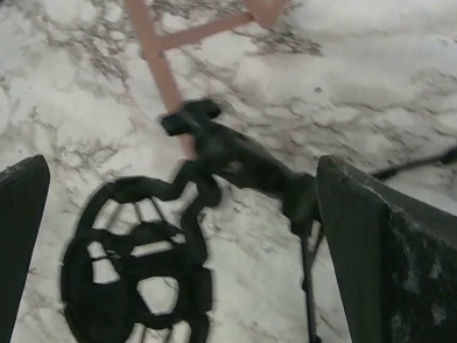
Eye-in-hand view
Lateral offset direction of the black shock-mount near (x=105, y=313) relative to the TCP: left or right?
left
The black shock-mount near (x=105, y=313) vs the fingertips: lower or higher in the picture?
lower
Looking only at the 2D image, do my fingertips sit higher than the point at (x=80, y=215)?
yes
